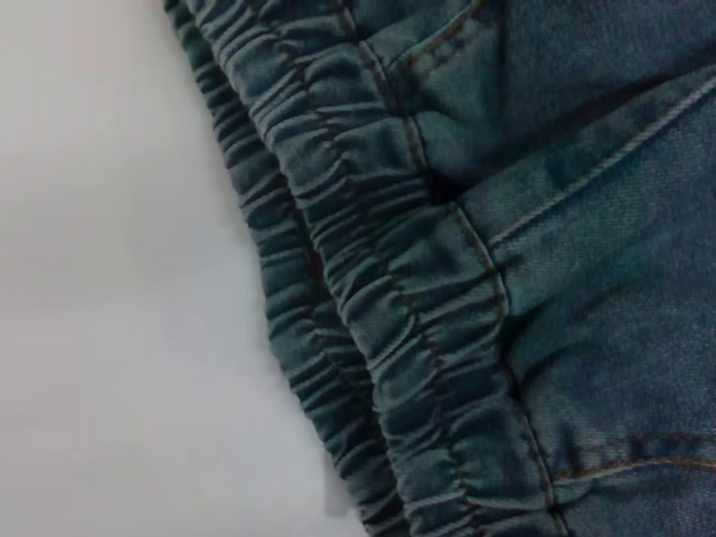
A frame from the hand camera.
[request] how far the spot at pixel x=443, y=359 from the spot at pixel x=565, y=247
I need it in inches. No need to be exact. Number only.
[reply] 2
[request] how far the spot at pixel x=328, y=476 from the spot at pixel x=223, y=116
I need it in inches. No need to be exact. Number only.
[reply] 5
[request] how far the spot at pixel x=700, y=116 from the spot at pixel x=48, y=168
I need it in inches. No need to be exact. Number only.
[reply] 8
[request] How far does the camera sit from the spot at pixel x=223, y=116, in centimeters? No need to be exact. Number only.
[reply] 22
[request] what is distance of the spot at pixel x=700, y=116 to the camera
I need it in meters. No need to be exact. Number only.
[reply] 0.19
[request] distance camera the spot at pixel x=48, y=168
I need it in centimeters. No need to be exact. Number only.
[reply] 22
